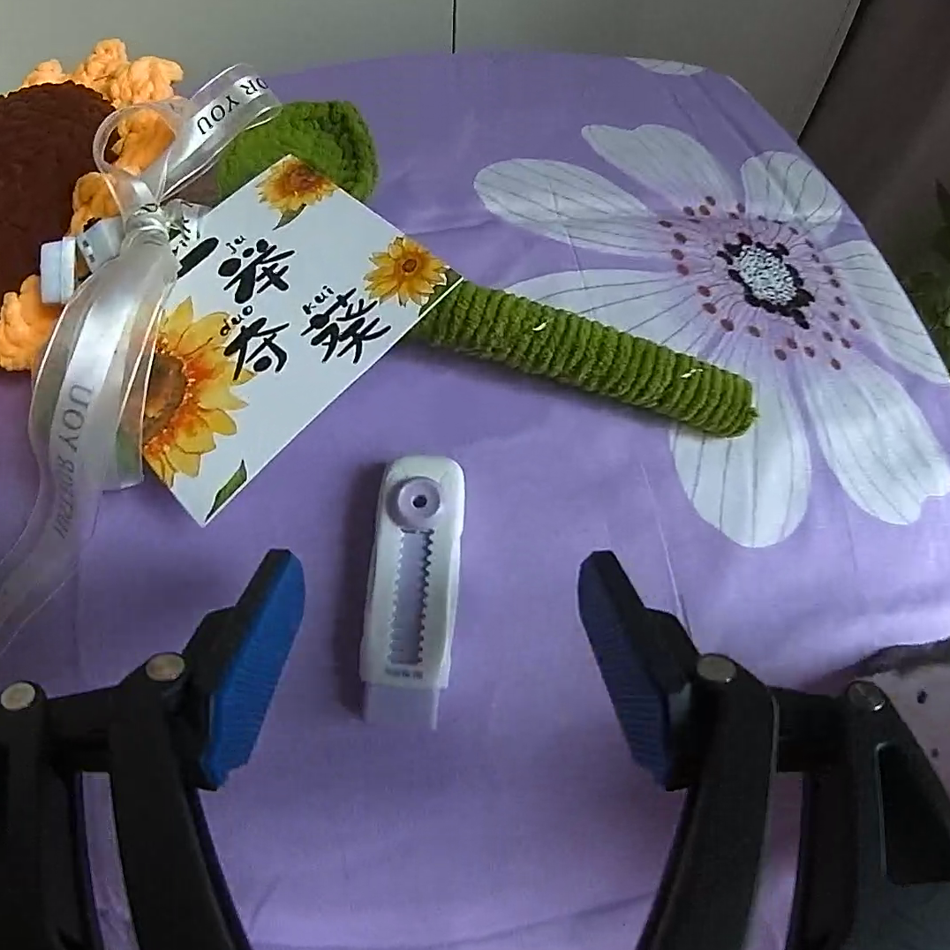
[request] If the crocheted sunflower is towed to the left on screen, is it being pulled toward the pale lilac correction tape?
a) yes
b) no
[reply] b
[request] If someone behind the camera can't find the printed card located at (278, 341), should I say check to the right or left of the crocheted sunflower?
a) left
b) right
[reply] b
